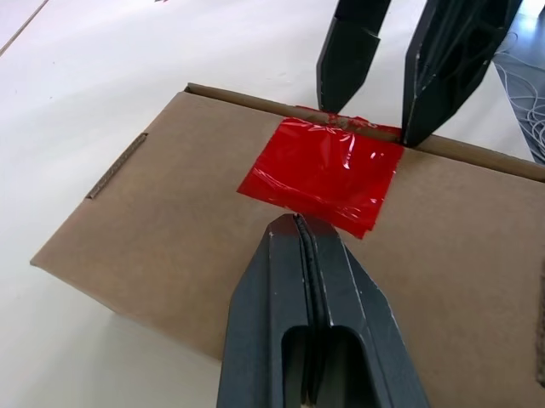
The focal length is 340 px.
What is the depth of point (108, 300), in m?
0.096
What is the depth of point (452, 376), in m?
0.077
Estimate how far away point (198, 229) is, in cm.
10.9
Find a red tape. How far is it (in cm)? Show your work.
Pixel: (329, 173)
Edge pixels: (265, 148), (385, 193)
Size in the image = √((385 - 265)² + (193 - 148)²) = 128 px
Physical size ≈ 4.6 cm
Distance = focal length × physical size / size in the image = 340 × 4.6 / 128 = 12.2 cm
